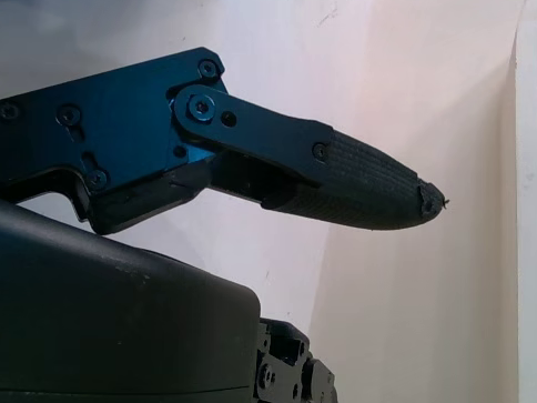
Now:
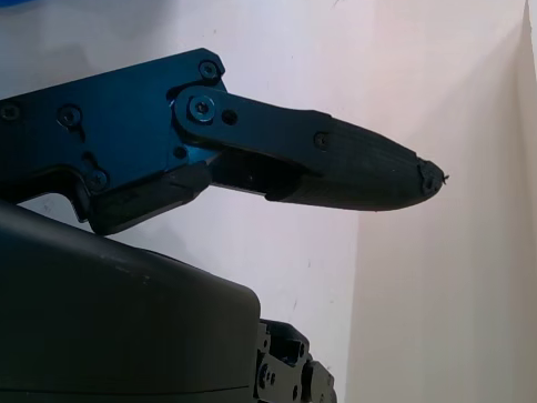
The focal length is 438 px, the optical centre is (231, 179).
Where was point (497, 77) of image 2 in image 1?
[482, 107]
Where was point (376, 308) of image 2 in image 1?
[341, 322]
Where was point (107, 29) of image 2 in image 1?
[63, 29]
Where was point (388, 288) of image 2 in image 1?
[355, 304]
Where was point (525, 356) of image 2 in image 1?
[479, 384]
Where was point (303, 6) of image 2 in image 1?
[287, 20]
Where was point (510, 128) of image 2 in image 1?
[490, 159]
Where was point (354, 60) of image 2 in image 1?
[339, 77]
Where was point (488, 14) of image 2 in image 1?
[480, 45]
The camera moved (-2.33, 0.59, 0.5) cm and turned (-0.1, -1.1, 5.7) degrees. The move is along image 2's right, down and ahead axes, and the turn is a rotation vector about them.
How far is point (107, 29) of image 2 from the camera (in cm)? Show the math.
In image 1: (63, 29)
Lens distortion: small
Without the rotation = (63, 29) rotated by (0.1, 1.1, -5.7) degrees = (59, 46)
Parallax in x = 59 - 107 = -48 px
Pixels from centre = 59 - 231 = -172 px
Depth = (focal length * move right - pixels from centre * move ahead) / parallax = (438 * (-2.33) - (-172) * 0.5) / (-48) = (-1020.54 - (-86)) / (-48) = -934.54 / (-48) = 19.5 cm
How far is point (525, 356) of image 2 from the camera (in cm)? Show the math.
In image 1: (479, 384)
Lens distortion: small
Without the rotation = (479, 384) rotated by (0.1, 1.1, -5.7) degrees = (509, 359)
Parallax in x = 509 - 525 = -16 px
Pixels from centre = 509 - 231 = 278 px
Depth = (focal length * move right - pixels from centre * move ahead) / parallax = (438 * (-2.33) - 278 * 0.5) / (-16) = (-1020.54 - 139) / (-16) = -1159.54 / (-16) = 72.5 cm
